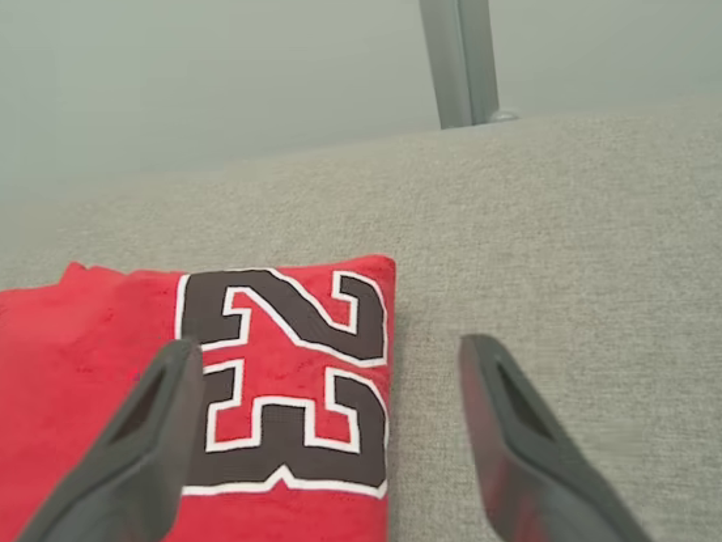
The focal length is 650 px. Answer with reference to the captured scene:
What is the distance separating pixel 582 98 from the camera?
0.747 m

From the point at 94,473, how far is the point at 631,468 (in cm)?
17.1

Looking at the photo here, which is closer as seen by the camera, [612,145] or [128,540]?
[128,540]

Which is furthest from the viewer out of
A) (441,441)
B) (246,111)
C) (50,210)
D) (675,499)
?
(246,111)

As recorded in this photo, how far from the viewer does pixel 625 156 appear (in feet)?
1.155

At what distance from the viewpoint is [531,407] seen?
91 millimetres

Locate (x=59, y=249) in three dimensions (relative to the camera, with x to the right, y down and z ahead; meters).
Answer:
(-0.209, -0.015, 0.429)

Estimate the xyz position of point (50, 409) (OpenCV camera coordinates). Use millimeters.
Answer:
(-119, 53, 234)

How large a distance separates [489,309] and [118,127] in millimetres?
761

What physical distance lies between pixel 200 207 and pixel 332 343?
0.241m

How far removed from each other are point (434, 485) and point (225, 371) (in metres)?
0.077

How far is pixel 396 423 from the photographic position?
0.231 metres

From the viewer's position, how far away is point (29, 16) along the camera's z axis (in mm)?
814

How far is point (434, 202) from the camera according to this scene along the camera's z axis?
1.160ft

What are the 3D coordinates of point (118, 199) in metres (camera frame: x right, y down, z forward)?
(-0.188, -0.055, 0.487)

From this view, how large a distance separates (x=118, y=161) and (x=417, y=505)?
0.835m

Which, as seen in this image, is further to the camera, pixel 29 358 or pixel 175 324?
pixel 29 358

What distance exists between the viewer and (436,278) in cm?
29.5

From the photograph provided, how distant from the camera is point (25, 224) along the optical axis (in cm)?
49.0

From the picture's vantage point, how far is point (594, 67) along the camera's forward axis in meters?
0.725

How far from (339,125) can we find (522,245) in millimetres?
552

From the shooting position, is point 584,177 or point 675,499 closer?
point 675,499

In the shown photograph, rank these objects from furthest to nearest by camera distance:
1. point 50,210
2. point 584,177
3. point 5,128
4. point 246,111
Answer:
point 5,128
point 246,111
point 50,210
point 584,177
